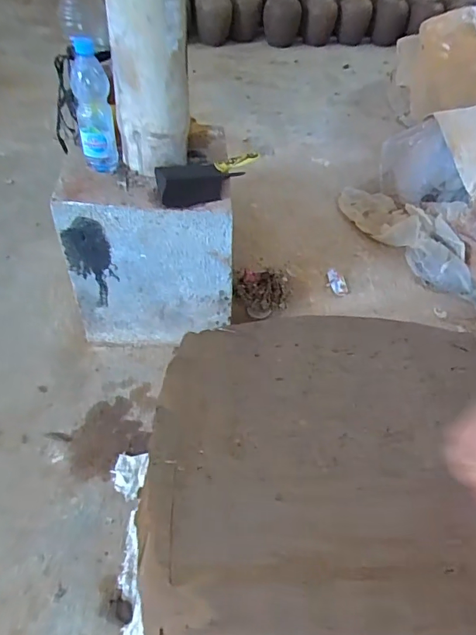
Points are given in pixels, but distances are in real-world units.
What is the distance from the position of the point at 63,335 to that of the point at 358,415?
0.882 meters

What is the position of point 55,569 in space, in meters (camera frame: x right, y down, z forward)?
(-0.327, 0.452, 0.798)

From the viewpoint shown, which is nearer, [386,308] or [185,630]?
[185,630]

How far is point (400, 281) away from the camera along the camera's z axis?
1.358 meters

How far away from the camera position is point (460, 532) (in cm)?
41.4

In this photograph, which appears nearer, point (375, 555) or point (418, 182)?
point (375, 555)

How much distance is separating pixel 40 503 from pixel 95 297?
442 mm

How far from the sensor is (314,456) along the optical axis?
1.518 feet

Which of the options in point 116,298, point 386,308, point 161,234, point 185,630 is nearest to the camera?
point 185,630

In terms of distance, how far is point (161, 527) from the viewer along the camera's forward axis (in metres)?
0.412

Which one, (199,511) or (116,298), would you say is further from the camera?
(116,298)

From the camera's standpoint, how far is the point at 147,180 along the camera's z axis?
0.920 metres

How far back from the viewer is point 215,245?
3.084 ft

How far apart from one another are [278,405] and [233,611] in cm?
20.2

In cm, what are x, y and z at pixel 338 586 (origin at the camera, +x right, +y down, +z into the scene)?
(8.7, 23.3, 38.5)

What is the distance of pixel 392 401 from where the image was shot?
505 millimetres

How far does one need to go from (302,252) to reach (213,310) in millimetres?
469

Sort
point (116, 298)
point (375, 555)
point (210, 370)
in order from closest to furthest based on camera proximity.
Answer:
point (375, 555)
point (210, 370)
point (116, 298)

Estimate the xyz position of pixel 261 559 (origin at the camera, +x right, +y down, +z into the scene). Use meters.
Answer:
(0.021, 0.216, 0.398)

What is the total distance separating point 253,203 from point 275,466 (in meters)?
1.289

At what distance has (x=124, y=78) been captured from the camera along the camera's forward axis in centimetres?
81.3

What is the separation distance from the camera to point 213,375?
531mm

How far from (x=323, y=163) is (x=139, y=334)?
1.155 meters
